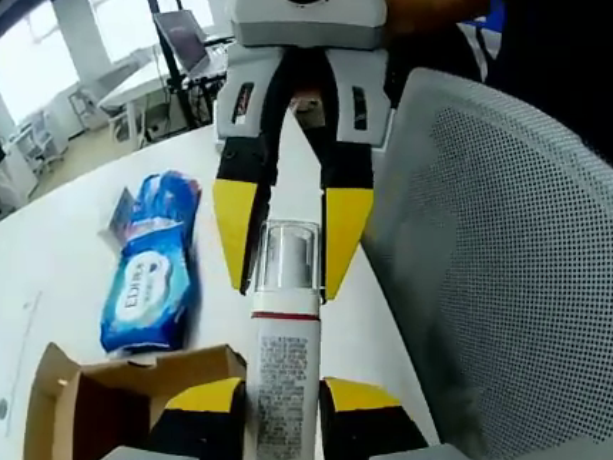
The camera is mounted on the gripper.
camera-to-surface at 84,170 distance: 266.2cm
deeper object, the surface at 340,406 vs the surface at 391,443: the surface at 340,406
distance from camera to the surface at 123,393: 22.2cm
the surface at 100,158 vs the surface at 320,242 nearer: the surface at 320,242
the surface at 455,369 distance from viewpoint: 22.6cm
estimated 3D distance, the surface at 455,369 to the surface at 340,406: 20.1cm
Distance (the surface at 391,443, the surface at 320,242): 8.4cm
